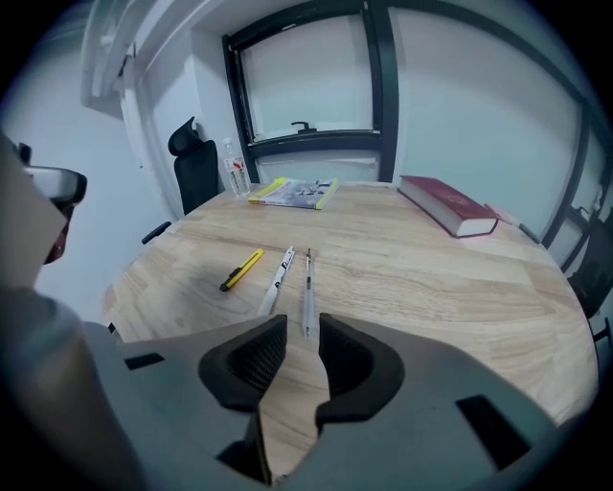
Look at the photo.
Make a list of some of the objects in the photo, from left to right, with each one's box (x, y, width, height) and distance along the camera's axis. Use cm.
black office chair: [142, 117, 76, 128]; 67.9 cm
yellow utility knife: [219, 248, 45, 44]; 22.4 cm
clear plastic bottle: [223, 138, 27, 59]; 46.7 cm
yellow magazine: [249, 177, 89, 33]; 48.0 cm
white pen: [258, 246, 37, 70]; 17.7 cm
white pen: [303, 248, 11, 89]; 18.2 cm

